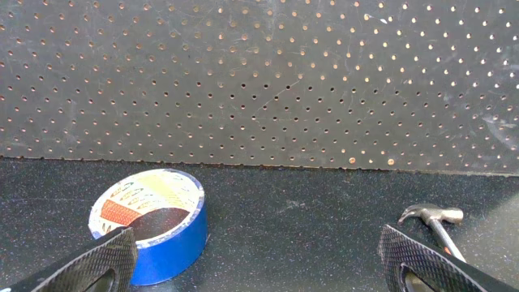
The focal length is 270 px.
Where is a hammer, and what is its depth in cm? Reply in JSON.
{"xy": [430, 212], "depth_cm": 27.2}
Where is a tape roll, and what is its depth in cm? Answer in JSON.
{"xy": [154, 201], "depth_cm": 26.9}
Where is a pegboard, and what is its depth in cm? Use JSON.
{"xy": [352, 84], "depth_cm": 30.3}
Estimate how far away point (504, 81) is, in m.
0.304
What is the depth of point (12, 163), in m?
0.334
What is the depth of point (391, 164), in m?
0.344
